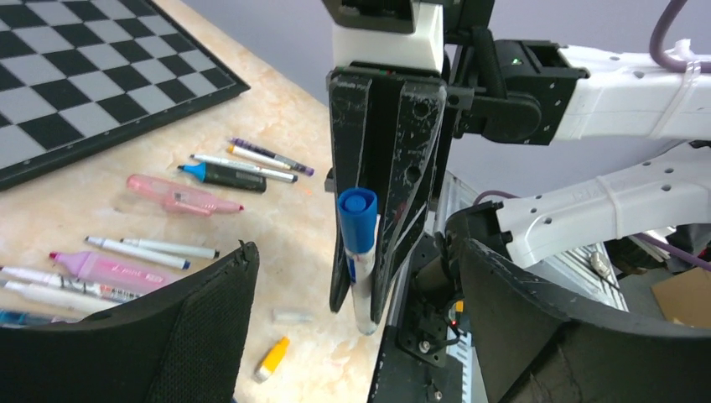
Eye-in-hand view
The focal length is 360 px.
closer to TCP (the pink highlighter at 107,270/the blue cap at 359,197) ... the blue cap
